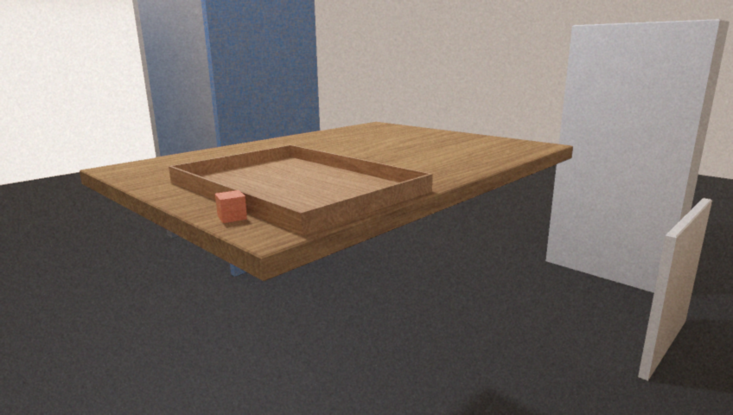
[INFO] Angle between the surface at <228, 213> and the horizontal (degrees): 90
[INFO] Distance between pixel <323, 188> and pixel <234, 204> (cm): 17
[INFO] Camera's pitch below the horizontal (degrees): 18
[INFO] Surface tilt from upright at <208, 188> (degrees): 0
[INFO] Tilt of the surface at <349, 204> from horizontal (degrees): 89
